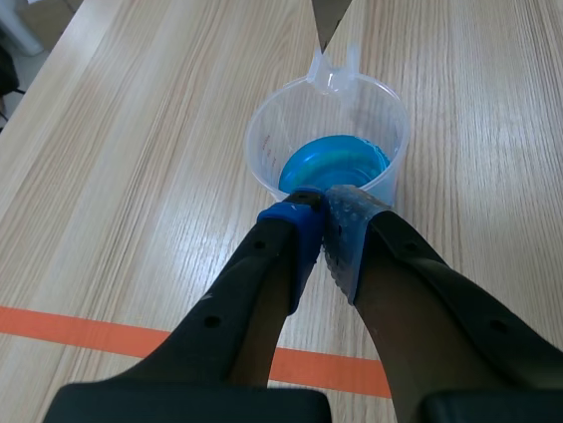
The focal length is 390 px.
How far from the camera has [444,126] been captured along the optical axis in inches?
12.03

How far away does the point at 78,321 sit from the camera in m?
0.297

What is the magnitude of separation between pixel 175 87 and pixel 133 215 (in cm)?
15.3

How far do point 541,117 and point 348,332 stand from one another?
0.711 feet

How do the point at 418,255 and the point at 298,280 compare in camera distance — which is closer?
the point at 418,255

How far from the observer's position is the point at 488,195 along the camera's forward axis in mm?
269

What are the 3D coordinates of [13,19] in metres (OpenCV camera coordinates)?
(-1.274, -0.914, 1.851)

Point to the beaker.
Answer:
[328,146]

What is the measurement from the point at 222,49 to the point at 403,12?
19.0cm

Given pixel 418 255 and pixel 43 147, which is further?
pixel 43 147

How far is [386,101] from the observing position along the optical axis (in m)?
0.226

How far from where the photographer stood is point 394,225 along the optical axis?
97 millimetres

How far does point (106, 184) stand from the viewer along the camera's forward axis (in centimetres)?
36.3

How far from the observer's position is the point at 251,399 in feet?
0.149

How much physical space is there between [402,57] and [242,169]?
0.584 ft

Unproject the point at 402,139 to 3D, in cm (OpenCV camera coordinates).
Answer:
(6.6, -3.9, 21.2)

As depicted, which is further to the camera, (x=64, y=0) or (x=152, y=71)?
(x=64, y=0)

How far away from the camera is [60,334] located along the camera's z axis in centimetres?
29.5
